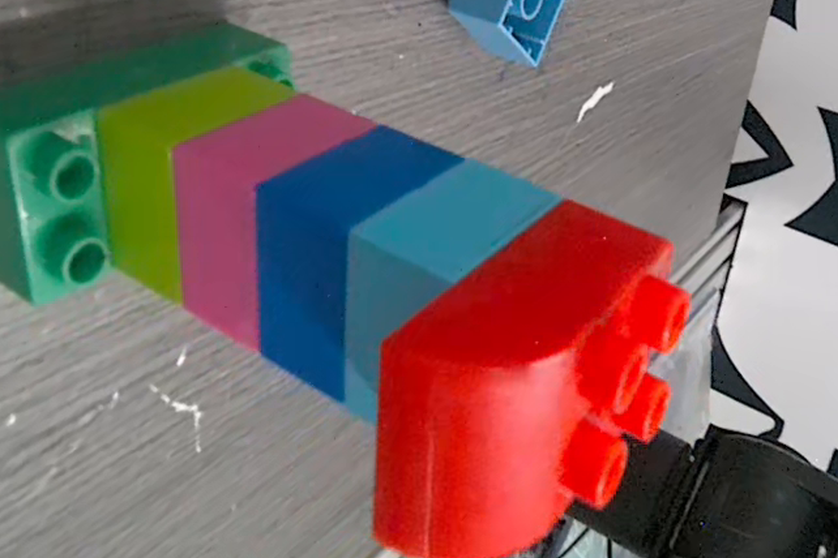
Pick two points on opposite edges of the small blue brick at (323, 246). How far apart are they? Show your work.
True size: about 4.1 cm
Edges: (268, 360), (381, 128)
Size in the image = sqrt((381 - 268)^2 + (360 - 128)^2) = 258 px
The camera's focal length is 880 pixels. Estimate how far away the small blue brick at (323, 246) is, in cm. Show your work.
Depth = focal length * true size / size in the image = 880 * 4.1 / 258 = 14.0 cm
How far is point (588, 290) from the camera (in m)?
0.119
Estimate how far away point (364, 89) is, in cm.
24.7
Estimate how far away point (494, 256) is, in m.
0.124
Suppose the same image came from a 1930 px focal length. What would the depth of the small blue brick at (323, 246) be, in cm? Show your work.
Depth = focal length * true size / size in the image = 1930 * 4.1 / 258 = 30.7 cm
